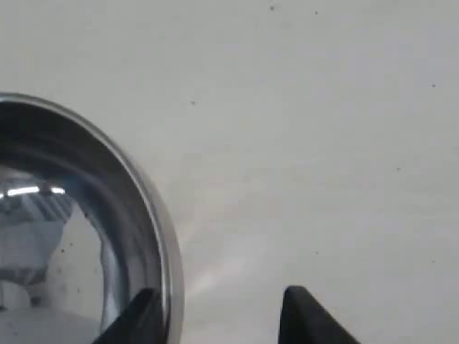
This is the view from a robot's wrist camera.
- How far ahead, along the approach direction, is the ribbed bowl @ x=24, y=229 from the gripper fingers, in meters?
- 0.055 meters
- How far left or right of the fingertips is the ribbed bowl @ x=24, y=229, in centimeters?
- left 7.3 centimeters
